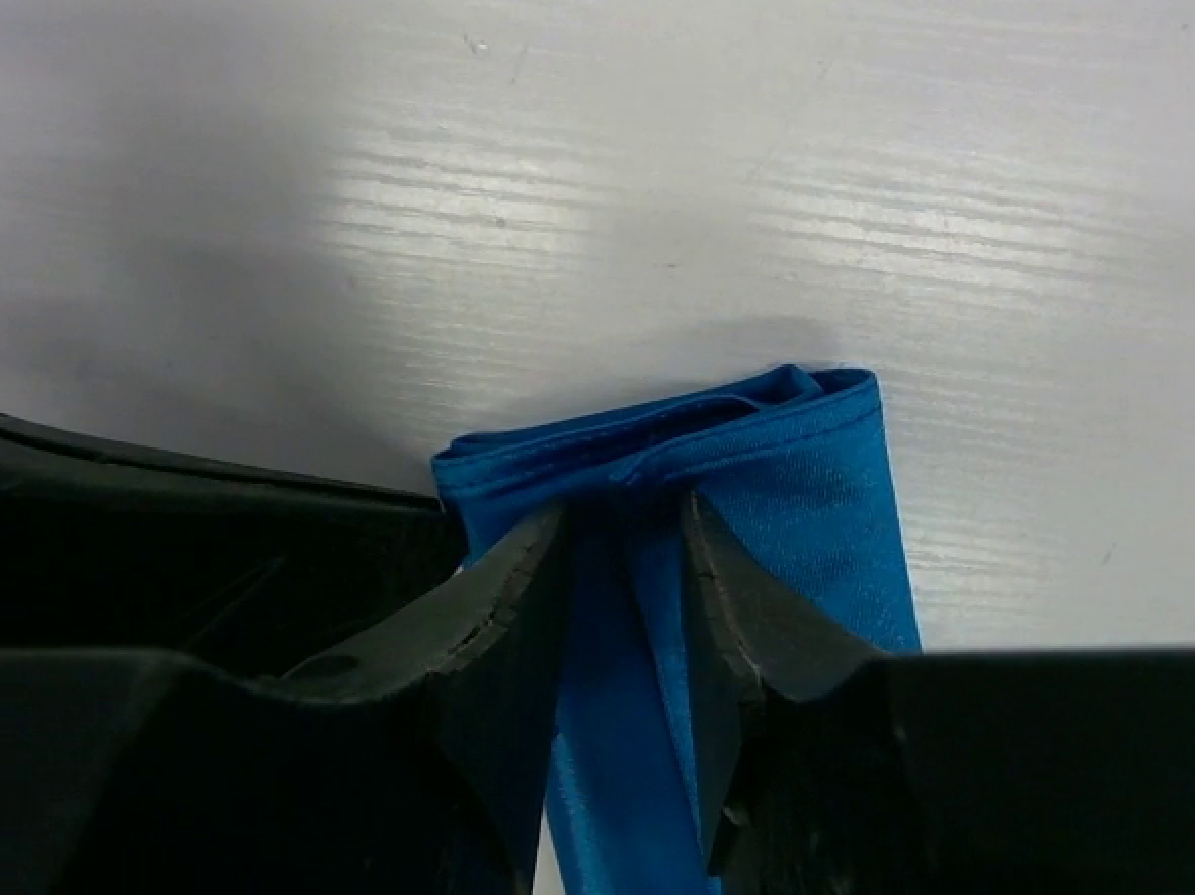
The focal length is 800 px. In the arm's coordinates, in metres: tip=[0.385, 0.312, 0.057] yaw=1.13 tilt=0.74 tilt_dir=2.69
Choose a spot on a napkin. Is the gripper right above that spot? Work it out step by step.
Napkin: pixel (801, 480)
Going straight down, the gripper lands at: (625, 506)
Error right in the image ≈ 0.034 m
Error up in the image ≈ 0.005 m
Image right, in the arm's axes = (cos(yaw), sin(yaw)) = (cos(1.13), sin(1.13)) = (0.427, 0.904)
Image up, in the arm's axes = (-sin(yaw), cos(yaw)) = (-0.904, 0.427)
Move = error right × image right + error up × image up = 0.034 × (0.427, 0.904) + 0.005 × (-0.904, 0.427) = (0.010, 0.033) m
Target = tip + move = (0.385, 0.312) + (0.010, 0.033) = (0.395, 0.345) m
Length of the move = √(0.010² + 0.033²) = 0.034 m
Lined up (within 0.02 m)? 0.034 ≥ 0.02, so no
